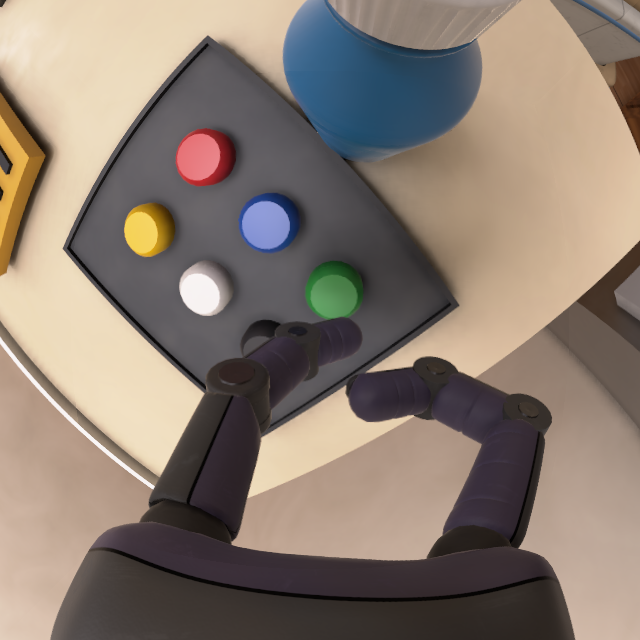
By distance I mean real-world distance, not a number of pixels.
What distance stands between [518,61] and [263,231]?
0.20 m

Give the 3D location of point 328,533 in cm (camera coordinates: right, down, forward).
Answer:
(3.2, 79.1, 99.4)

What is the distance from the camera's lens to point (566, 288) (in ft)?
0.61

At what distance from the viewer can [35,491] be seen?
1.11 metres

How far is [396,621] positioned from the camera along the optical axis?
0.93 inches

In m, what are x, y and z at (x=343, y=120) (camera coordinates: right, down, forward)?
(0.006, -0.047, 0.064)

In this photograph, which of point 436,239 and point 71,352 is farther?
point 71,352

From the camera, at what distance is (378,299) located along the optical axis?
7.64 inches

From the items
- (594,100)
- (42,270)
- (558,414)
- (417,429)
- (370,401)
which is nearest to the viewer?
(370,401)

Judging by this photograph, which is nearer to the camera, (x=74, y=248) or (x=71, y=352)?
(x=74, y=248)

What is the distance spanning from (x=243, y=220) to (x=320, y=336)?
8.5 centimetres

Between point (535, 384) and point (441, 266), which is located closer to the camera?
point (441, 266)

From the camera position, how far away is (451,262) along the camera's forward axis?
189 millimetres

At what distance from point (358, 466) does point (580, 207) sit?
1225 mm

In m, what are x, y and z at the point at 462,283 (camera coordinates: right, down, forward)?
(0.094, -0.024, 0.195)

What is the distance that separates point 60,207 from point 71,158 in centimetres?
4.3

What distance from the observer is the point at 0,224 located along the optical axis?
0.546 ft

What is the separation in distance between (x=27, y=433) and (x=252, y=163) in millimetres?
2221

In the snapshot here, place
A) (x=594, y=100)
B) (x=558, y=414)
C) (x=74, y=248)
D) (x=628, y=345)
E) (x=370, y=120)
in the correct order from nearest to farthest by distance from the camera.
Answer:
(x=370, y=120), (x=594, y=100), (x=74, y=248), (x=628, y=345), (x=558, y=414)

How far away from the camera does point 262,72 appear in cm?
14.6

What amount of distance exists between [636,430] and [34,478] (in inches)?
103.40

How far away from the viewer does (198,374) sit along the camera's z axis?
0.23m

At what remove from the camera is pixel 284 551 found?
41.30 inches
